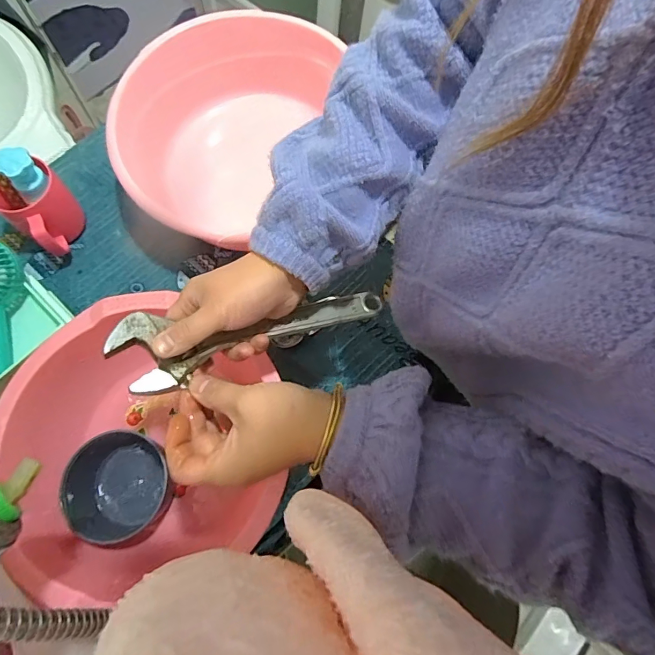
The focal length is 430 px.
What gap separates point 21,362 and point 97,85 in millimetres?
1774

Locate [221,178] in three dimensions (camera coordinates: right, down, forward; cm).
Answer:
(-15.4, -21.6, 59.9)

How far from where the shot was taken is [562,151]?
0.650ft

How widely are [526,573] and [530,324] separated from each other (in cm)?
15.3

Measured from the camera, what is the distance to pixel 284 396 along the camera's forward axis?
0.932 feet

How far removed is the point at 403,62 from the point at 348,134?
5.7cm

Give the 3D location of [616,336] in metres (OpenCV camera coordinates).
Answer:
(0.113, 0.003, 0.175)

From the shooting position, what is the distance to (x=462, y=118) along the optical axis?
246 mm

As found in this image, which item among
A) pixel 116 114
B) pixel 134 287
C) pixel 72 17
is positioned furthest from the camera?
pixel 72 17

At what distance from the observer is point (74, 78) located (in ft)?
5.354

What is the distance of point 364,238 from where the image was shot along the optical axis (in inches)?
12.18

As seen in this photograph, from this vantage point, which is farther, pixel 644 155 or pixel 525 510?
pixel 525 510

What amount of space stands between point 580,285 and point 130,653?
20.8cm

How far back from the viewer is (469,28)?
0.264 m

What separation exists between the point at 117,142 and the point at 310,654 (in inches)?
21.02

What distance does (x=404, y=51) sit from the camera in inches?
10.78

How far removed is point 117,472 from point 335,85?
0.460 m

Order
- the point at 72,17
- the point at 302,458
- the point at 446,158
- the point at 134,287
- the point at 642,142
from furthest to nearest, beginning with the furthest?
1. the point at 72,17
2. the point at 134,287
3. the point at 302,458
4. the point at 446,158
5. the point at 642,142

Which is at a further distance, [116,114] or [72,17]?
[72,17]

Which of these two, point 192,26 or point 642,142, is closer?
point 642,142

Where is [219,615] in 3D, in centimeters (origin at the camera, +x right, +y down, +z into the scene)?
(-3.5, 9.2, 14.0)

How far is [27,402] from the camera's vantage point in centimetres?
43.9

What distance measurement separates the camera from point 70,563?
15.69 inches
